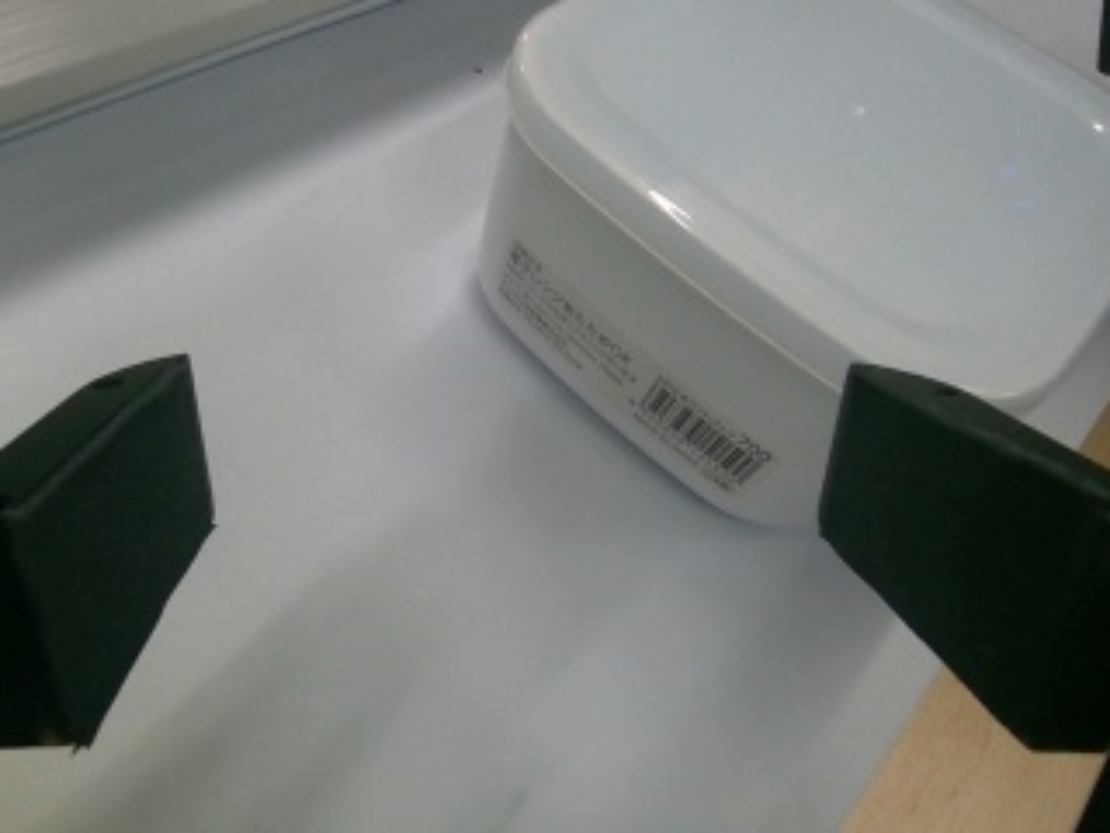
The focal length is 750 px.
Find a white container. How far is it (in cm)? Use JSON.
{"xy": [820, 185], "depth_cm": 14.1}
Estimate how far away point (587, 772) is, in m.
0.14
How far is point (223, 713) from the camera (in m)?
0.13
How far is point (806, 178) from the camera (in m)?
0.14
